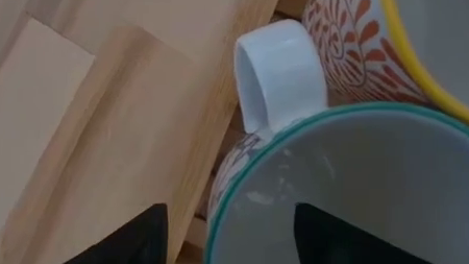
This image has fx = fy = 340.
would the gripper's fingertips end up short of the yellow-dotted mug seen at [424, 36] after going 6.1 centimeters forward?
Yes.
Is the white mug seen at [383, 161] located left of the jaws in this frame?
No.
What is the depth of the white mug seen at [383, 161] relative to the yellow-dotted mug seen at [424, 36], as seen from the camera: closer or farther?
Closer.
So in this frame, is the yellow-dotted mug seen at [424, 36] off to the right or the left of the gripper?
Right.
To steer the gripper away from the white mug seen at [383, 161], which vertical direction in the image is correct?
Down.
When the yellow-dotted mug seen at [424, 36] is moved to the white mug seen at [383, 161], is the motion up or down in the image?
Down.
